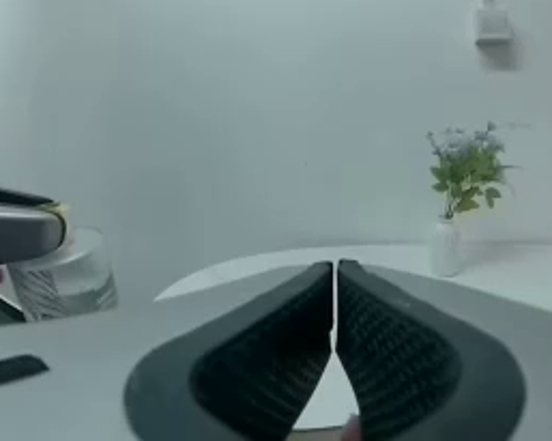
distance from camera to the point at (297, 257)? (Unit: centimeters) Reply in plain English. Somewhere near 82.7 cm.
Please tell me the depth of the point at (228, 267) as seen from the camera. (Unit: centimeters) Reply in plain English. I'd say 78.5 cm.
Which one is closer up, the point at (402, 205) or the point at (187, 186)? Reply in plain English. The point at (402, 205) is closest.
